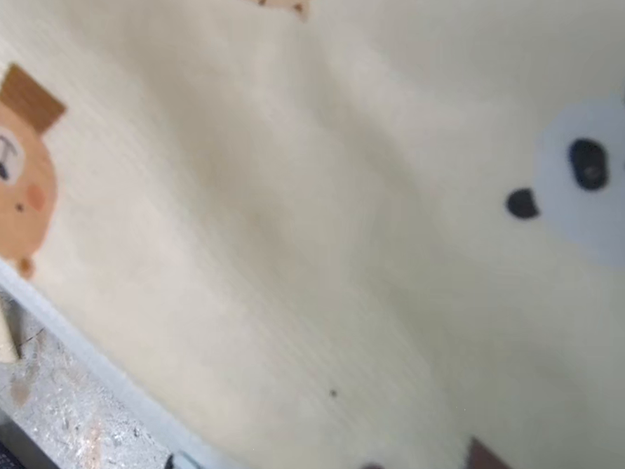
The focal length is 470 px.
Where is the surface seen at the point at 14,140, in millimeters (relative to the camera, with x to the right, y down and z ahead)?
(-44, -13, 62)

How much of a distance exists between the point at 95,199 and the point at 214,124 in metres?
0.02

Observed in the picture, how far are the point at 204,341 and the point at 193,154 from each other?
0.03 m

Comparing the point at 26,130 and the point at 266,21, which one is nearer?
the point at 26,130

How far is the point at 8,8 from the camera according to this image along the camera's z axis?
0.07 metres

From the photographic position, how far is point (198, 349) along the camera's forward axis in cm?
6.6

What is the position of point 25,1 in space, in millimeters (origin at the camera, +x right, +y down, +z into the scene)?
(-46, -36, 66)

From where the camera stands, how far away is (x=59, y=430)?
0.596ft

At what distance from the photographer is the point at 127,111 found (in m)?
0.07

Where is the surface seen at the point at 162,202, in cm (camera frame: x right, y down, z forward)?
(-2.1, -0.4, 6.5)

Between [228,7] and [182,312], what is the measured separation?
0.202 ft

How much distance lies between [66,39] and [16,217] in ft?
0.09

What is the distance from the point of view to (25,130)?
0.204ft

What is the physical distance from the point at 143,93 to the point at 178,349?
0.04 m

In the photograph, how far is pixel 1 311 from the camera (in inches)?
7.28

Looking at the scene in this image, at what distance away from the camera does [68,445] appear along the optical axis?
180 millimetres

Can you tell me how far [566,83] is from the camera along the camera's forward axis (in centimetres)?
11.4

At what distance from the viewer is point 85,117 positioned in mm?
64
